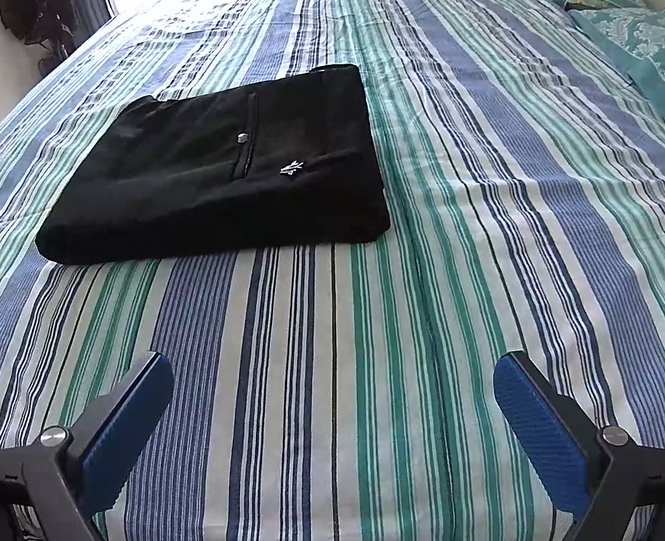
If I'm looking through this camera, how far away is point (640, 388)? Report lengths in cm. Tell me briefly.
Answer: Looking through the camera, point (640, 388) is about 19.2 cm away.
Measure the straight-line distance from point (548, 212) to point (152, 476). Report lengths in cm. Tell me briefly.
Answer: distance from point (548, 212) to point (152, 476) is roughly 36.7 cm
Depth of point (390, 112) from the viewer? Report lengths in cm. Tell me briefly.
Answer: In camera coordinates, point (390, 112) has a depth of 42.2 cm.
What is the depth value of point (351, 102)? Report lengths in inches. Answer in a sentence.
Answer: The estimated depth of point (351, 102) from the camera is 12.5 in.
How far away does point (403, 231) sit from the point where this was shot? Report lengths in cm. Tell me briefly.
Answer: The distance between the lens and point (403, 231) is 29.5 cm.
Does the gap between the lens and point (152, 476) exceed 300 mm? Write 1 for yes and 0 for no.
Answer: 0
